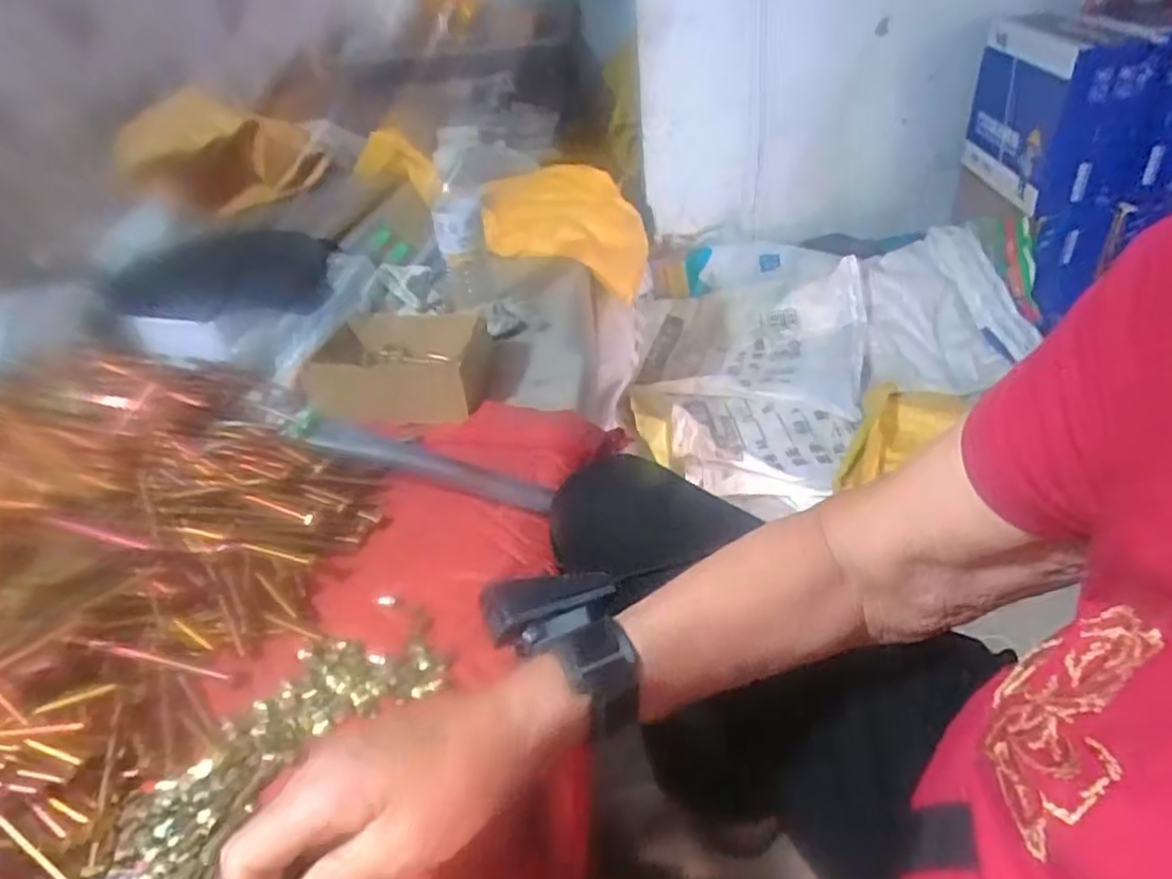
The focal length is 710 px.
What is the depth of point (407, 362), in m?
0.783
